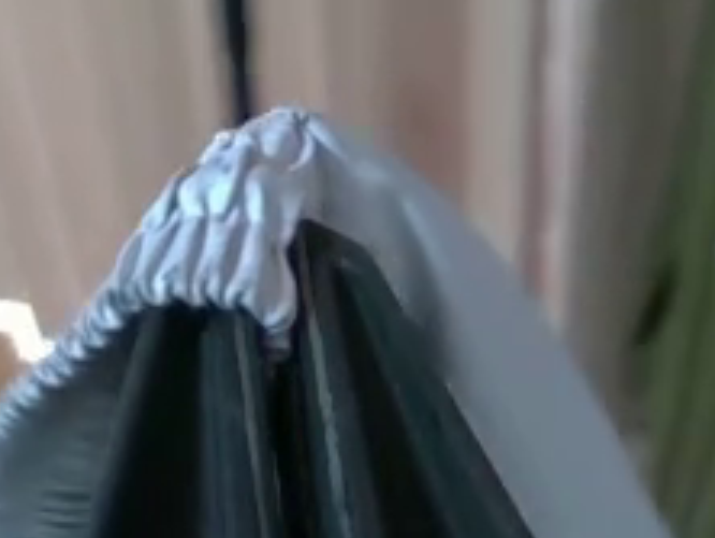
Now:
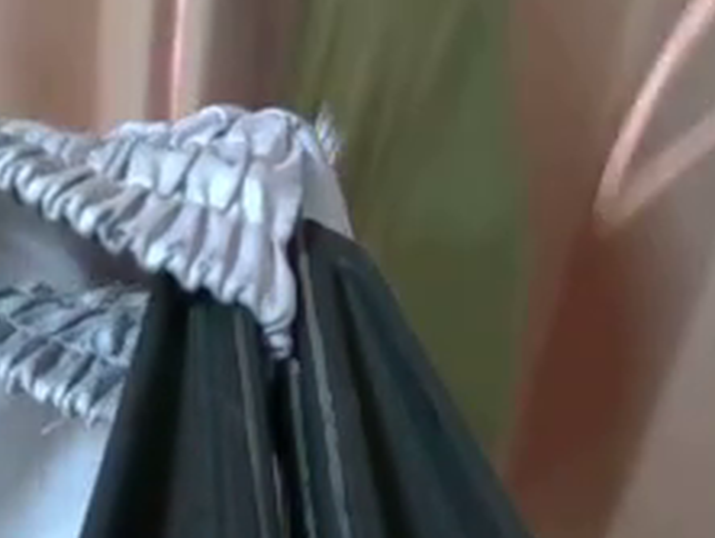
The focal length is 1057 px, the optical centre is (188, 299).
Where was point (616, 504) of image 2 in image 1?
out of view
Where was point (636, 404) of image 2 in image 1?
out of view
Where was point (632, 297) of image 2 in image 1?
out of view
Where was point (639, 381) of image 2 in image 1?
out of view
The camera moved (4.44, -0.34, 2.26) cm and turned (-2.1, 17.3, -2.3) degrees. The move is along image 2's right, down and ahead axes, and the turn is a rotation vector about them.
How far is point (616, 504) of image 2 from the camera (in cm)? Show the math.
In image 1: out of view, so can't triangulate
Depth by eye ~ 77.0 cm
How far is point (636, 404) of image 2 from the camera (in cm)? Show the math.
In image 1: out of view, so can't triangulate
Depth by eye ~ 72.0 cm
